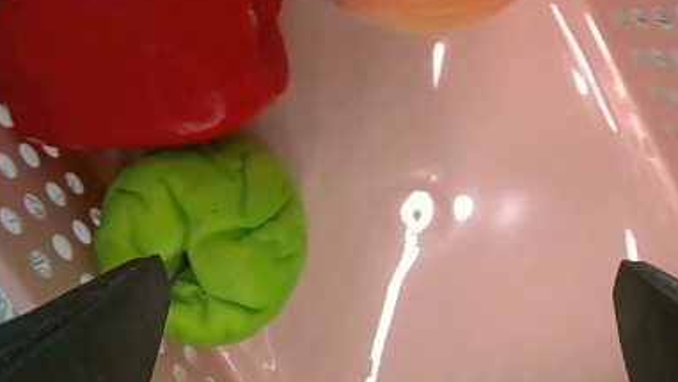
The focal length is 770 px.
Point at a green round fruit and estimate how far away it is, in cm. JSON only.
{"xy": [204, 208], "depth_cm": 22.6}
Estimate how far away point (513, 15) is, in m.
0.282
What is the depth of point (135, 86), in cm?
21.6
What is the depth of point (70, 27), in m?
0.212
